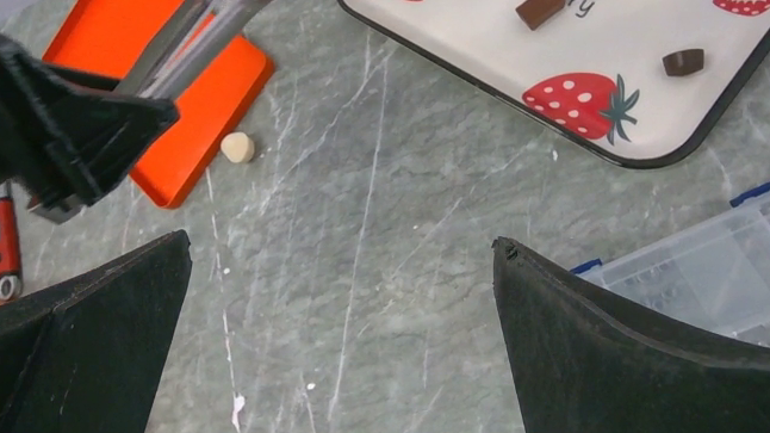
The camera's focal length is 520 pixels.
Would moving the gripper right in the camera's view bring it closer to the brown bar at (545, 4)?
Yes.
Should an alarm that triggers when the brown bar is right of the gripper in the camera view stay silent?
No.
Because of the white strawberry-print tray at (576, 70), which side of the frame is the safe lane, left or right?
Left.
